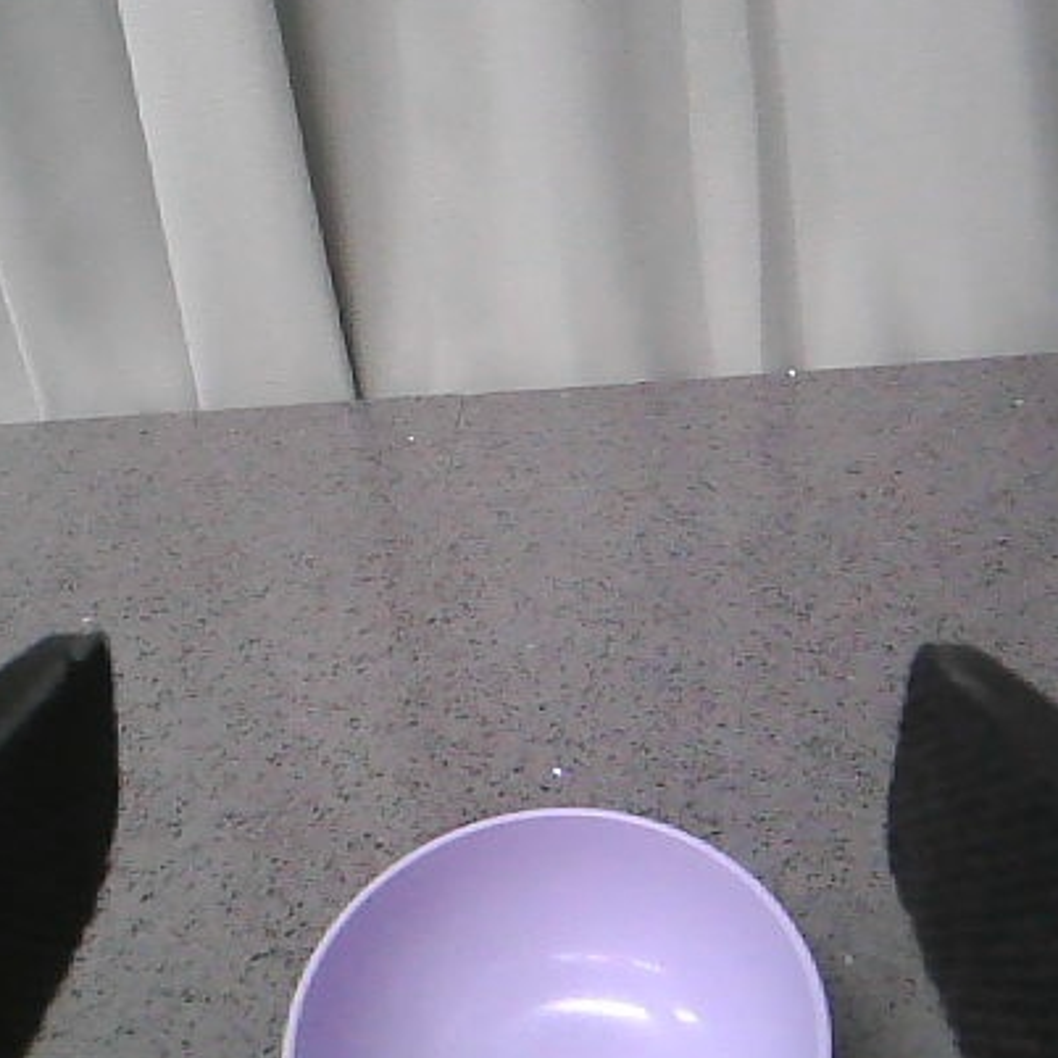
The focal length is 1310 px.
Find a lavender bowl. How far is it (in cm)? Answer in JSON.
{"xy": [546, 943], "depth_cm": 37.8}
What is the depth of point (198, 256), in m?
0.731
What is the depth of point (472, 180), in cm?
72.3
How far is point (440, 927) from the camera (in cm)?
37.3
